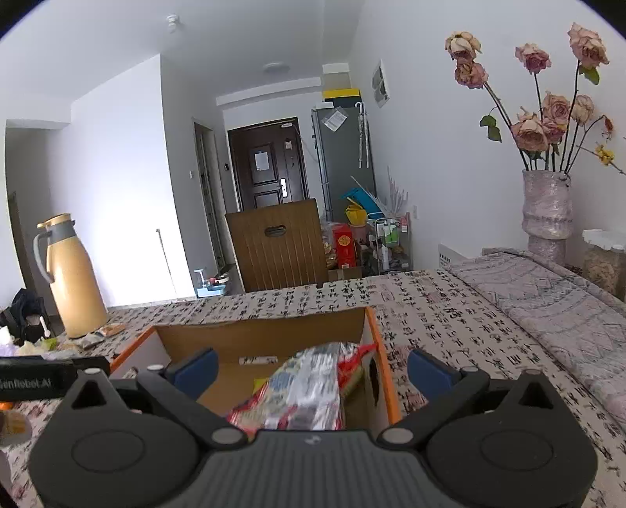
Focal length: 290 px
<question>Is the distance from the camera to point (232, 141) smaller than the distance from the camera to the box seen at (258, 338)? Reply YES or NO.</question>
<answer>NO</answer>
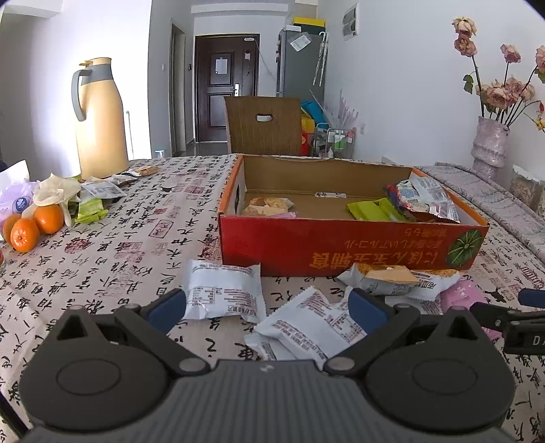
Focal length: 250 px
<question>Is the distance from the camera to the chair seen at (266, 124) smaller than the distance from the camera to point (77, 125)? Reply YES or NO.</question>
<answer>NO</answer>
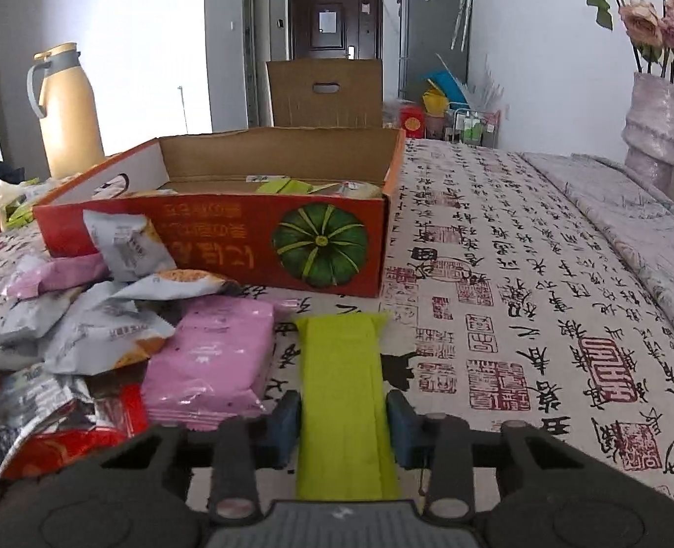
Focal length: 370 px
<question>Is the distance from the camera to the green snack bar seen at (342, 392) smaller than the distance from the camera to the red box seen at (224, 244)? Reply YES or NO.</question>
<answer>YES</answer>
